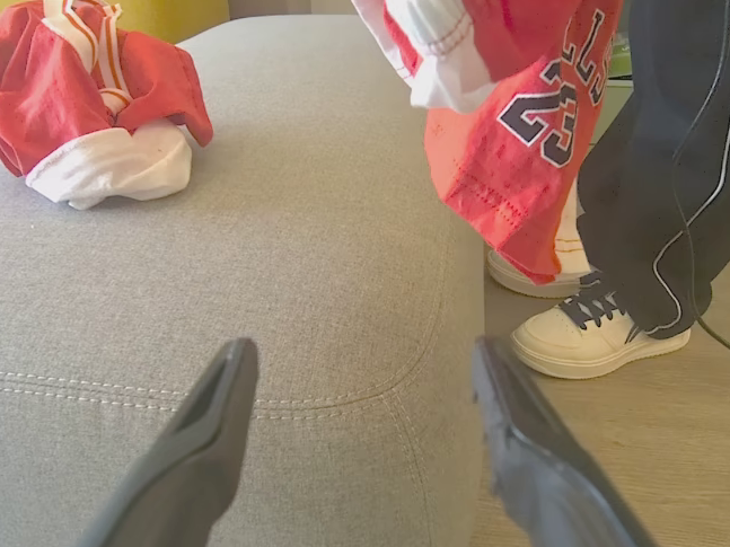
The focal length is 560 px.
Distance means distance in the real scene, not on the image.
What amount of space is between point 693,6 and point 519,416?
2.063 ft

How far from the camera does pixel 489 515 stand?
1.982 ft

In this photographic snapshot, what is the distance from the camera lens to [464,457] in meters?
0.353

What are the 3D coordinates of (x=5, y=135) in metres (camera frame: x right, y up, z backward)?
(-0.249, 0.095, -0.386)

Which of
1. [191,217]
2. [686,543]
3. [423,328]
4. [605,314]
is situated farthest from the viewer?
[605,314]

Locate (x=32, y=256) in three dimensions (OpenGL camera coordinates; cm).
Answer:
(-22.2, 1.1, -37.1)

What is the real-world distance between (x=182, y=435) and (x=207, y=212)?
0.340 m

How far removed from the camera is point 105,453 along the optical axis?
1.005ft

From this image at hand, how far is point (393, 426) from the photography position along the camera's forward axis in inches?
12.04

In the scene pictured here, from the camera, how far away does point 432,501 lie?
326 millimetres

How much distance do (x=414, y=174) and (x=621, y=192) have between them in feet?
1.265

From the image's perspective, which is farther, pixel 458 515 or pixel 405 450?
pixel 458 515

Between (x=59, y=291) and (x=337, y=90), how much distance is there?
39.2 centimetres

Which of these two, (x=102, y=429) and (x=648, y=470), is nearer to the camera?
(x=102, y=429)

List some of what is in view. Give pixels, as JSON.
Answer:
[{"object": "hanging shorts", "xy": [509, 68]}]

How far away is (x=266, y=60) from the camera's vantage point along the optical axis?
2.476 feet

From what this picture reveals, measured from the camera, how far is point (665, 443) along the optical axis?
68.8 cm

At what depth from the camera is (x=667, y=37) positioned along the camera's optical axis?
58.2 cm
